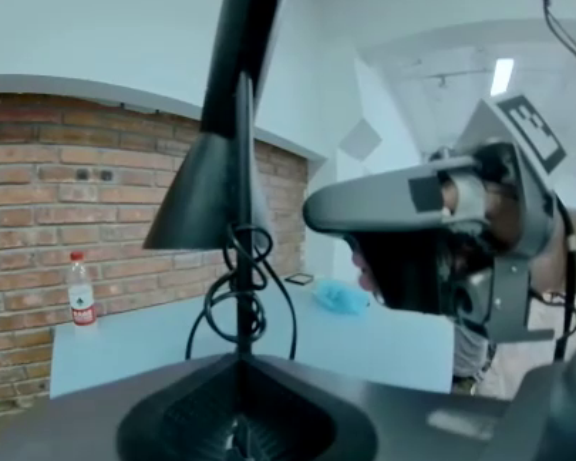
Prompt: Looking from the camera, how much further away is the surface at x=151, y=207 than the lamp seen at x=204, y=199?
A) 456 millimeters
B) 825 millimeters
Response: A) 456 millimeters

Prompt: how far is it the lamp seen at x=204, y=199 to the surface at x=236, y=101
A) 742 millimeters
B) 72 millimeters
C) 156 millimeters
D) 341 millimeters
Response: B) 72 millimeters

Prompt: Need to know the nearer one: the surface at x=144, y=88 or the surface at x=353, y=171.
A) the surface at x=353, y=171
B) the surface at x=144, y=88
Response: B) the surface at x=144, y=88

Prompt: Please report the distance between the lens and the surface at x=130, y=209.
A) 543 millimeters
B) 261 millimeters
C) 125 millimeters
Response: A) 543 millimeters

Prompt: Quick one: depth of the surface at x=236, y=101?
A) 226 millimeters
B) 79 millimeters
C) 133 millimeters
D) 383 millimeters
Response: C) 133 millimeters

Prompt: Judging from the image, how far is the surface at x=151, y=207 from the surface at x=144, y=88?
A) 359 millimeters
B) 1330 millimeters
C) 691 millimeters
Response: A) 359 millimeters

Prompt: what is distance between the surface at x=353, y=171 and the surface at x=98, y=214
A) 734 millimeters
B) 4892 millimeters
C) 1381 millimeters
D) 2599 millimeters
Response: C) 1381 millimeters

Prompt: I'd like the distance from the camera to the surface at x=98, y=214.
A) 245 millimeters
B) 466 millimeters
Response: B) 466 millimeters

